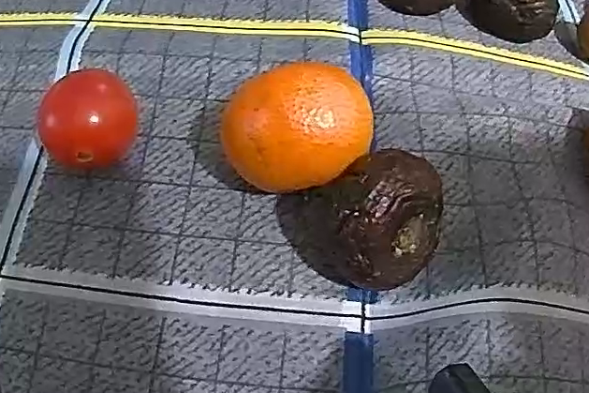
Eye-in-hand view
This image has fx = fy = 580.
(1) Scanning the photo bottom row first and moving up, which gets encountered earlier, the red tomato @ x=87, y=119 or the dark wrinkled fruit @ x=375, y=220?
Solution: the dark wrinkled fruit
(2) Turn this picture through a full turn: is the red tomato @ x=87, y=119 then on the right or left of it?
Solution: left
(3) In the camera view, does sliding the red tomato @ x=87, y=119 toward the dark wrinkled fruit @ x=375, y=220 mean moving it right or left?
Solution: right
